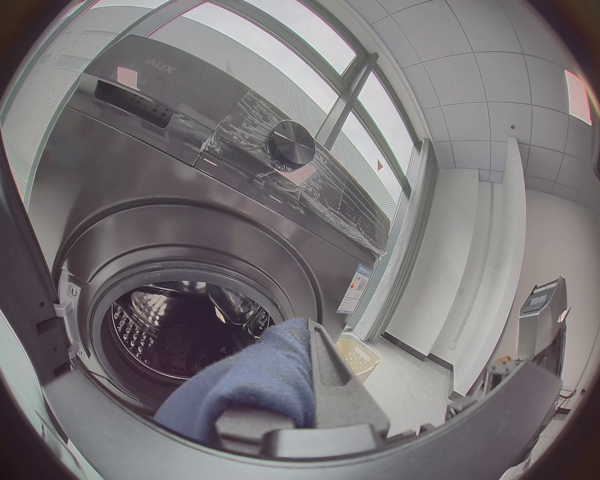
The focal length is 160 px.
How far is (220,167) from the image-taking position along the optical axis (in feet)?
0.49

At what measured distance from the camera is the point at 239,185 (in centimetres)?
16.4

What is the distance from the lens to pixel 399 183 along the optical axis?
182.0 cm

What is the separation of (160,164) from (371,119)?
69.43 inches

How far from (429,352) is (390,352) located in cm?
60.0

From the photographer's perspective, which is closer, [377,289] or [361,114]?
[361,114]

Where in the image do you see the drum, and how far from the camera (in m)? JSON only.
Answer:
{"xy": [175, 325], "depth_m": 0.358}

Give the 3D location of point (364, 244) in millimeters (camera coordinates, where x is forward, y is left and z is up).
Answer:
(293, -122, -10)

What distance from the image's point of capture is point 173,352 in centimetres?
28.2

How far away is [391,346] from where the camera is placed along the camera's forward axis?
5.454 feet

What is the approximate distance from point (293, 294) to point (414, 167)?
2.55 meters

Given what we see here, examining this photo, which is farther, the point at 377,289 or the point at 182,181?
the point at 377,289

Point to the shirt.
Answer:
[250, 379]

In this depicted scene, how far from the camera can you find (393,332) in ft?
6.05

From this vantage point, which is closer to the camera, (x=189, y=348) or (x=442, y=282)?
(x=189, y=348)

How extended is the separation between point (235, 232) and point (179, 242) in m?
0.06

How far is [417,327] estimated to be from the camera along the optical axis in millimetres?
1663

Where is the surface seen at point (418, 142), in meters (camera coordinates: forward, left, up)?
(1.904, -1.822, 1.475)

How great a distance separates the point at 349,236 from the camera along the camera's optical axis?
26.7cm
